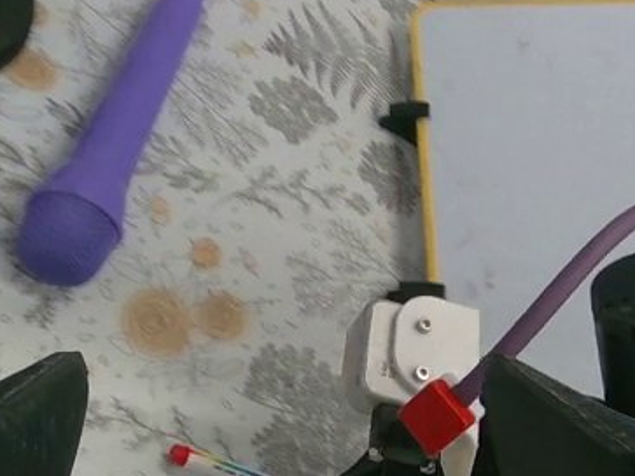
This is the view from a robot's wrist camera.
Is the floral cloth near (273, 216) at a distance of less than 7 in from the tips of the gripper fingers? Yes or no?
No.
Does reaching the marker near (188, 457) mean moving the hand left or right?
left
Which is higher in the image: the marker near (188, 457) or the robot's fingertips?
The robot's fingertips.
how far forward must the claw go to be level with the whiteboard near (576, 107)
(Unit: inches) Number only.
14
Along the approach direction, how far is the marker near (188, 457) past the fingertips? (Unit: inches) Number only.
3
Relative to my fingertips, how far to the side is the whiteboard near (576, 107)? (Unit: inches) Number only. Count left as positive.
-8
